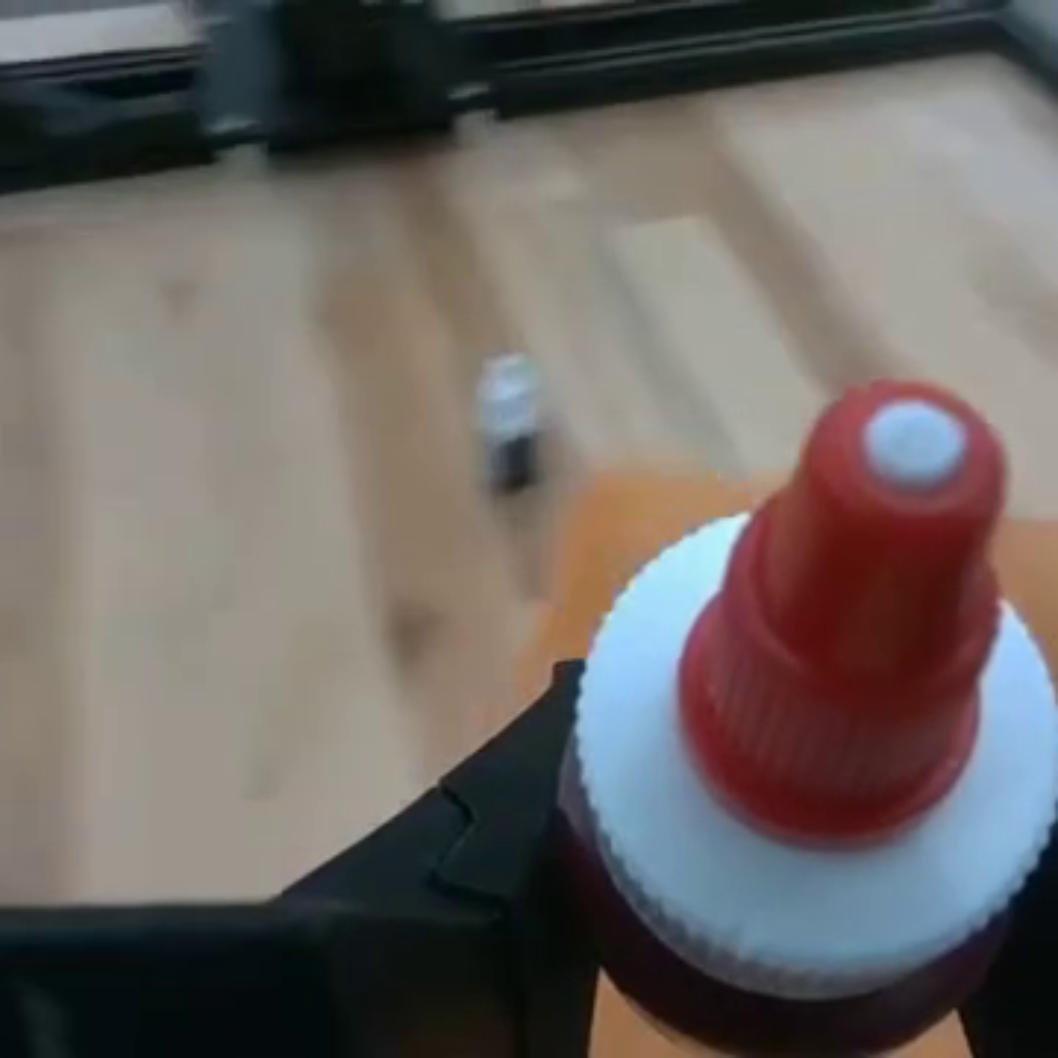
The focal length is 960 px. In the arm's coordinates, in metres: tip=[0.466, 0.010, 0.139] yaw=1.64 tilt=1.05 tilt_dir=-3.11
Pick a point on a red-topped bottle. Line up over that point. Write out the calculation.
Red-topped bottle: pixel (830, 733)
Going straight down, the gripper lands at: (671, 1024)
Error right in the picture: about -0.003 m
Error up in the picture: about -0.027 m (measured parallel to the ground, though from here the point appears above the landing spot)
Picture right, in the arm's axes = (cos(yaw), sin(yaw)) = (cos(1.64), sin(1.64)) = (-0.069, 0.998)
Picture up, in the arm's axes = (-sin(yaw), cos(yaw)) = (-0.998, -0.069)
Move = error right * picture right + error up * picture up = -0.003 * (-0.069, 0.998) + (-0.027) * (-0.998, -0.069) = (0.027, -0.001) m
Goal = tip + move = (0.466, 0.010) + (0.027, -0.001) = (0.493, 0.009) m
Distance to move = sqrt(0.027^2 + (-0.001)^2) = 0.027 m
Lined up already (within 0.02 m)? 0.027 >= 0.02, so no
